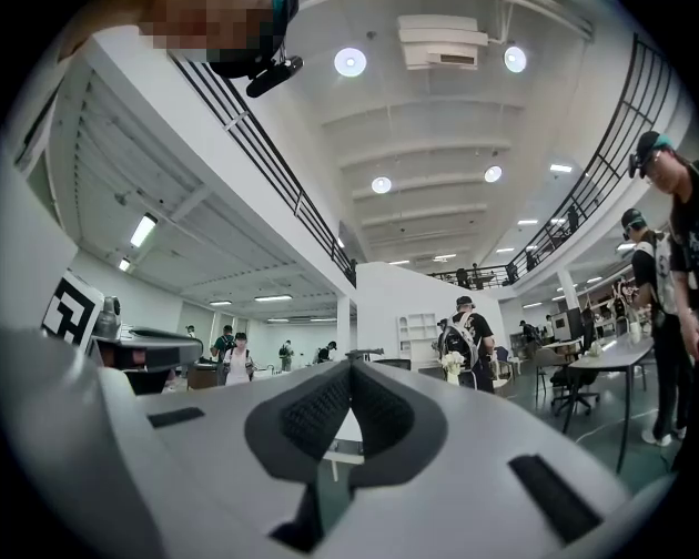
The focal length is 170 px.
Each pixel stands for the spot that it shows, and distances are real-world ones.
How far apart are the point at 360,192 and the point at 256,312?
6784 millimetres

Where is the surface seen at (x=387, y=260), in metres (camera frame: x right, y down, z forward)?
(2.351, -1.194, 10.076)

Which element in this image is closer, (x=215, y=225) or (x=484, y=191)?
(x=215, y=225)

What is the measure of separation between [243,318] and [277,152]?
7.233 metres

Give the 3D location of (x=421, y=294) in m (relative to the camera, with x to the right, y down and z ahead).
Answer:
(2.060, 0.433, 4.585)

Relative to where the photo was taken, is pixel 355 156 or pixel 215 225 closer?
pixel 215 225

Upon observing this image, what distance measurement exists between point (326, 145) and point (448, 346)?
225.11 inches

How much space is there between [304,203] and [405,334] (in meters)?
4.042

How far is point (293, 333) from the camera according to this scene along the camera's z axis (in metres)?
7.010

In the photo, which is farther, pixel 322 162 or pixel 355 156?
pixel 355 156

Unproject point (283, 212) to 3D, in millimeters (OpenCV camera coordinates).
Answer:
(-911, -926, 2131)

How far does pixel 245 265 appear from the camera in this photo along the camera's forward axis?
128.95 inches

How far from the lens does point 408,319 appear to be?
4367mm

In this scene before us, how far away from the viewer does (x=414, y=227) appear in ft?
25.214

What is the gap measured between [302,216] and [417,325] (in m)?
3.878

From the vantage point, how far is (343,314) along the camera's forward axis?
13.712ft

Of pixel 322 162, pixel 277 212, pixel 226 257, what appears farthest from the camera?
pixel 322 162

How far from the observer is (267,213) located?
181.2 cm

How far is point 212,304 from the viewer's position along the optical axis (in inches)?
208.71

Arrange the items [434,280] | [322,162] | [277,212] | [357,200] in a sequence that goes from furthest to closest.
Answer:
[357,200]
[434,280]
[322,162]
[277,212]

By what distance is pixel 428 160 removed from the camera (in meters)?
4.729

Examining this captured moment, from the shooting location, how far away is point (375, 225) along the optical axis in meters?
7.685

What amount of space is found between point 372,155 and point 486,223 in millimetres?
6479
